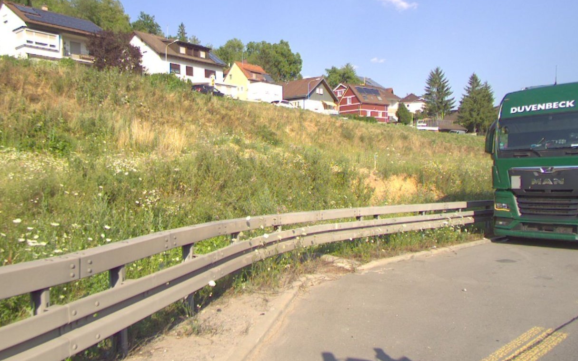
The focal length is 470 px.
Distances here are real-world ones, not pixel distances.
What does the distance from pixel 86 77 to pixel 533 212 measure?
2245 cm

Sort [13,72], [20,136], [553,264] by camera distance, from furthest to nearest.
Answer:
[13,72] > [20,136] > [553,264]

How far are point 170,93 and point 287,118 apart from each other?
580 inches

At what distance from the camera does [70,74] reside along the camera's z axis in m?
25.5

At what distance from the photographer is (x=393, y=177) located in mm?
22103

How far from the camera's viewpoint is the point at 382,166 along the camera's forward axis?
850 inches

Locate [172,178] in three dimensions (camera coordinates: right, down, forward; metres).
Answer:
(-2.57, -0.05, 10.15)

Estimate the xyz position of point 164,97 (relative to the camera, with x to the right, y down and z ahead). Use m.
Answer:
(-8.33, -5.34, 30.72)

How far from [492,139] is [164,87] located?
2393 centimetres

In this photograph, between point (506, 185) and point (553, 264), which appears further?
point (506, 185)

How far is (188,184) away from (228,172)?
1902mm

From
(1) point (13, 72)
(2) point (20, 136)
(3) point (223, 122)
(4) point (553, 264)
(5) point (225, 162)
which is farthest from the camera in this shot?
(3) point (223, 122)

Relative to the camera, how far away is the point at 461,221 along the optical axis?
38.8 ft

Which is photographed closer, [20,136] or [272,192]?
[272,192]

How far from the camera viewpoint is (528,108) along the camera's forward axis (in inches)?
469

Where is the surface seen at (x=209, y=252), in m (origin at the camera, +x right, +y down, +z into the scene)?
(-1.59, 1.38, 9.29)

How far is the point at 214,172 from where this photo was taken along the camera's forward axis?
11159mm

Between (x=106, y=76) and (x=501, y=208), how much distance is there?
23.1 metres

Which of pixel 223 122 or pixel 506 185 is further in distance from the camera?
pixel 223 122

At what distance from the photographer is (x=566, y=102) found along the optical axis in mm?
11464

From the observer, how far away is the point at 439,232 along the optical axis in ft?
36.7

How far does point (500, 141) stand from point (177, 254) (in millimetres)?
8328

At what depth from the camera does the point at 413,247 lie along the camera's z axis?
10190mm
